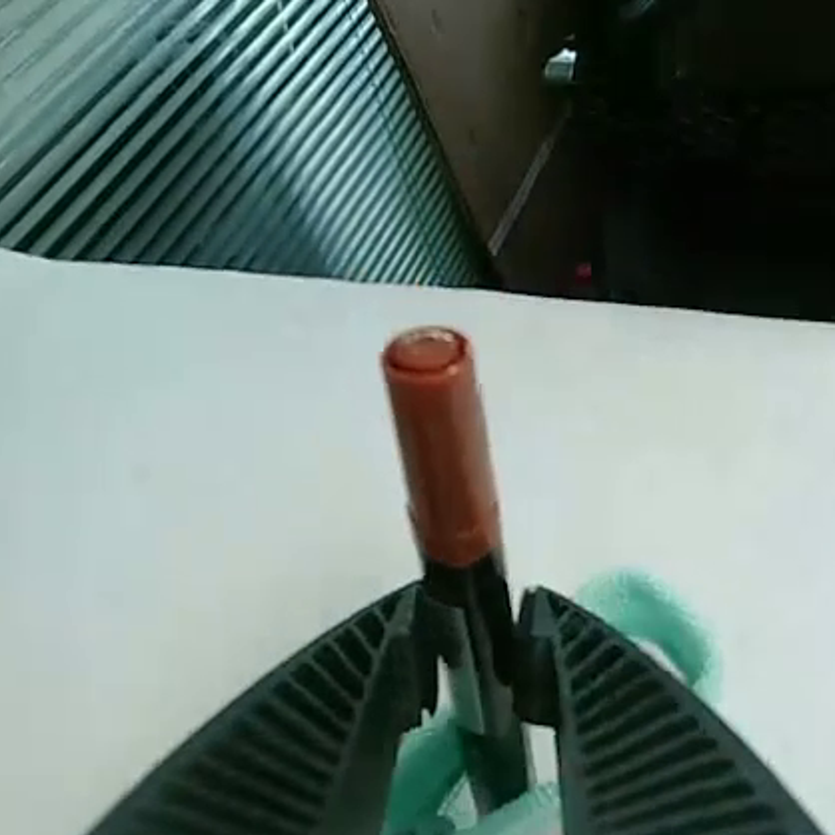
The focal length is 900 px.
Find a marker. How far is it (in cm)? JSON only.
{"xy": [428, 364], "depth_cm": 12.2}
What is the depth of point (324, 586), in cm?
42.1
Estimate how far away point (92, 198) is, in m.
0.761
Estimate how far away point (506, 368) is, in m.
0.471
